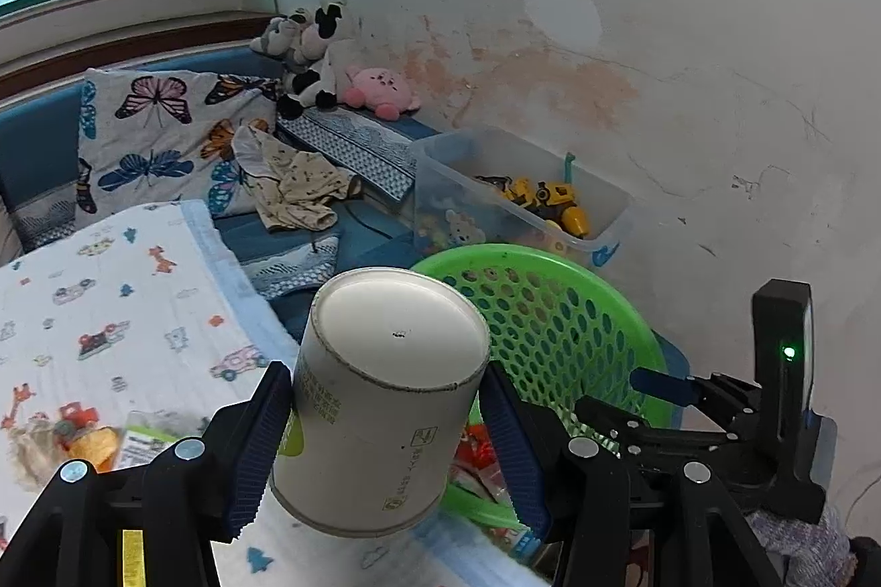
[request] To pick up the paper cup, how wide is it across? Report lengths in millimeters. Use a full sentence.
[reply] The estimated width of the paper cup is 50 millimetres.
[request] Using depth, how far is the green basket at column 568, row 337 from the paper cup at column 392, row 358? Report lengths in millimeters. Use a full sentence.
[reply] The 3D distance between the green basket at column 568, row 337 and the paper cup at column 392, row 358 comes to 367 millimetres.
